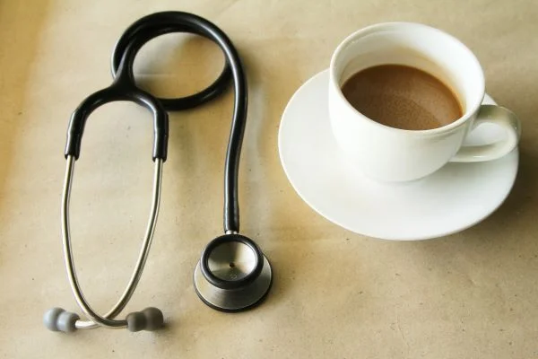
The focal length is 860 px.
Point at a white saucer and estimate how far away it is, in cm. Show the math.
Position in the image: (377, 199)
Edges: (278, 145), (493, 210)
Size in pixels = √((493 − 278)² + (210 − 145)²) = 225 px
Real size ≈ 13.0 cm
Depth = focal length × real size / size in pixels = 860 × 13.0 / 225 = 49.7 cm
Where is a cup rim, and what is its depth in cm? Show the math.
Position in the image: (422, 27)
Edges: (334, 50), (481, 100)
Size in pixels = √((481 − 334)² + (100 − 50)²) = 155 px
Real size ≈ 8.8 cm
Depth = focal length × real size / size in pixels = 860 × 8.8 / 155 = 48.8 cm
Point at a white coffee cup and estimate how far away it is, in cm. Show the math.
Position in the image: (402, 143)
Edges: (330, 65), (513, 148)
Size in pixels = √((513 − 330)² + (148 − 65)²) = 201 px
Real size ≈ 11.3 cm
Depth = focal length × real size / size in pixels = 860 × 11.3 / 201 = 48.3 cm
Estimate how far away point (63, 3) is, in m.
0.634
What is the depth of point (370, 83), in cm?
51.3
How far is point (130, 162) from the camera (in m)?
0.548
